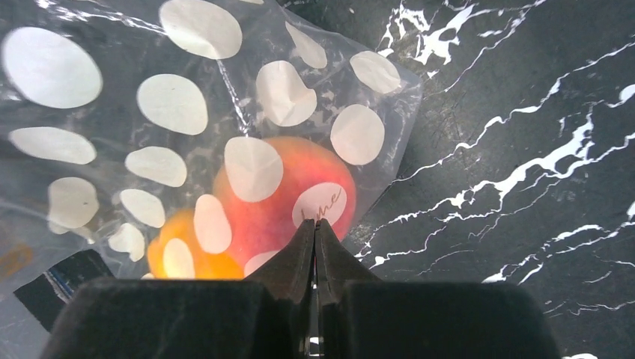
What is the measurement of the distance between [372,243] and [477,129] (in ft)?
0.336

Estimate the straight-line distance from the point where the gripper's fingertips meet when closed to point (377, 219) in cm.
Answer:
8.9

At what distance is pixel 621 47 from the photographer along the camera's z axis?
0.573ft

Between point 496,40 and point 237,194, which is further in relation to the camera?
point 496,40

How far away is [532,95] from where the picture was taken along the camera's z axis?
0.188m

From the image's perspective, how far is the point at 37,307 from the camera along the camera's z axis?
1.013 ft

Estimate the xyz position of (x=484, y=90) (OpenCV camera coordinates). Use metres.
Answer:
(0.099, -0.055, 0.192)

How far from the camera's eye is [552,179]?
20.0 cm

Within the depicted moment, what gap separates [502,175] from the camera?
8.06 inches

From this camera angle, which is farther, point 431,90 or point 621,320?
point 621,320

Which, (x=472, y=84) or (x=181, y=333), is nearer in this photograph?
(x=181, y=333)

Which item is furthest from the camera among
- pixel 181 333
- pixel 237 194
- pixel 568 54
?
pixel 568 54

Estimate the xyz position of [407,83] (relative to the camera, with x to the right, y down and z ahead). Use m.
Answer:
(0.054, -0.060, 0.196)

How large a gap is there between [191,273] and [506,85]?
0.206 m

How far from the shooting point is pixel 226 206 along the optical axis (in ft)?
0.489

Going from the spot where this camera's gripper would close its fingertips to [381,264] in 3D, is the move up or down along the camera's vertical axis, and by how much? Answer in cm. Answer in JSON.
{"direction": "down", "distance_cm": 4.1}

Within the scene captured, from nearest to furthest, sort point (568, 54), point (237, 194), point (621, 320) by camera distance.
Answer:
point (237, 194) < point (568, 54) < point (621, 320)

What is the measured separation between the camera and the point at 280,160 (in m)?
0.143

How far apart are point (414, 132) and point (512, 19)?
0.263 ft

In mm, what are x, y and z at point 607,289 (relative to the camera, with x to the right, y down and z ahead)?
(194, 71, 215)

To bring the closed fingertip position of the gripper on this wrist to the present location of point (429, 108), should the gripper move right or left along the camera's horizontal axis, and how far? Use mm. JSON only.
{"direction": "right", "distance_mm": 71}

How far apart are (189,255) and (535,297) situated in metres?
0.230

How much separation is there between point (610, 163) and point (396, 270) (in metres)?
0.147

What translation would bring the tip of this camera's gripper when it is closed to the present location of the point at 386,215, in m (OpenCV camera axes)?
(0.049, 0.004, 0.076)

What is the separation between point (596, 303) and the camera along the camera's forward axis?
8.63 inches

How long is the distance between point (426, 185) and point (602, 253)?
122 millimetres

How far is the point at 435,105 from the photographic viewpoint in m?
0.199
